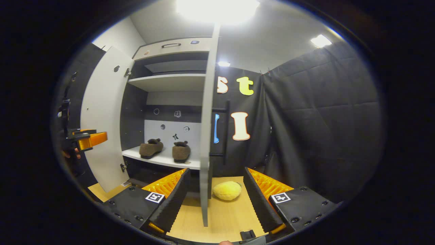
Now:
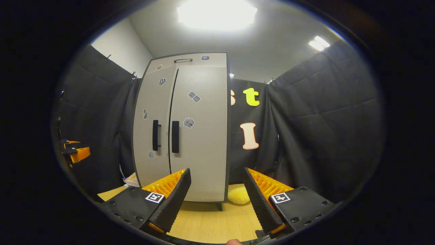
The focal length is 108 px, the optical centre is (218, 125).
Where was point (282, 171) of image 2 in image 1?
[273, 165]
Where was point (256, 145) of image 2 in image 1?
[247, 136]
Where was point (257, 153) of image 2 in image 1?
[247, 145]
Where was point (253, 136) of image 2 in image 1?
[244, 126]
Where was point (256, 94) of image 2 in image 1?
[250, 83]
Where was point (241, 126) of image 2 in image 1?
[232, 115]
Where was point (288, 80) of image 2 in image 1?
[285, 71]
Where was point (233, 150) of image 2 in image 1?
[222, 141]
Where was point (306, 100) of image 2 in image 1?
[303, 93]
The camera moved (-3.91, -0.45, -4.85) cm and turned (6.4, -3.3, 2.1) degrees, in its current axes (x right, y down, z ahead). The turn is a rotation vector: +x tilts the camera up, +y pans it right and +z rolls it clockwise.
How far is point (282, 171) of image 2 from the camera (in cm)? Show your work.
In image 1: (273, 165)
Lens distortion: too large to triangulate
Depth ~ 82.4 cm
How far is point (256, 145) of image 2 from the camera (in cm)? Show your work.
In image 1: (247, 136)
Lens distortion: small
Without the rotation = (247, 136) rotated by (-6.4, 3.3, -2.1) degrees = (255, 147)
Disparity in y = 147 - 145 = 2 px, too small to triangulate
Depth ~ 103.7 cm
